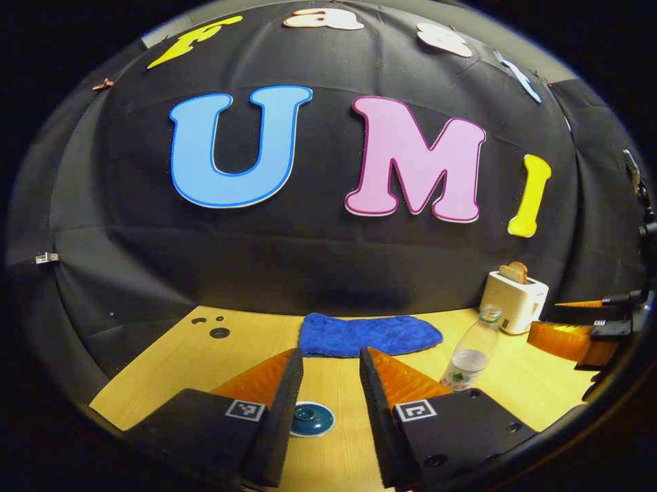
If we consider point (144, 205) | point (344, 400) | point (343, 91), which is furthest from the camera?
point (144, 205)

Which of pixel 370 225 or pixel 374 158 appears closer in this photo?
pixel 374 158

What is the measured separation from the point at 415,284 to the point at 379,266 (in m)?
0.130

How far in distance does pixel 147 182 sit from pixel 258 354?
546 millimetres

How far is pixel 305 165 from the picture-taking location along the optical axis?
16.50 inches

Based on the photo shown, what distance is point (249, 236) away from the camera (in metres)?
0.470

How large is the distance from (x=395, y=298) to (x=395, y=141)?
45.4 centimetres

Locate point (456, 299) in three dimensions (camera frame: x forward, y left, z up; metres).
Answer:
(0.582, -0.408, -0.192)

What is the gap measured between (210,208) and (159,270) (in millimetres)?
296

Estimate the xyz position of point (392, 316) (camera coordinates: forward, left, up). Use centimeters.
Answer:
(59.1, -19.0, -23.7)

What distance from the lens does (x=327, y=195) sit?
0.446 m

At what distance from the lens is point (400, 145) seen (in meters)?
0.407

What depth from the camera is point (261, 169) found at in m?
0.407

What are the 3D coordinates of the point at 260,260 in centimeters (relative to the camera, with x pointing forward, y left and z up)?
(50.1, 16.4, -4.0)

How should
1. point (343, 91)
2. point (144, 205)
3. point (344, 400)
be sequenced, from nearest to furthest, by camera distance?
point (344, 400), point (343, 91), point (144, 205)

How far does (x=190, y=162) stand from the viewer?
14.71 inches

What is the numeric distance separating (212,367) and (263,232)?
359mm

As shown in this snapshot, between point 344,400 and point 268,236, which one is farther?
point 268,236

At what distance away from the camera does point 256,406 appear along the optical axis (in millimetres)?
65

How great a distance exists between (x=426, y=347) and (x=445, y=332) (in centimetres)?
11.9

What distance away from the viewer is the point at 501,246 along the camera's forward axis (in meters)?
0.495

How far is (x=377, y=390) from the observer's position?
0.085 m

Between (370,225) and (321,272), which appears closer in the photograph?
(370,225)
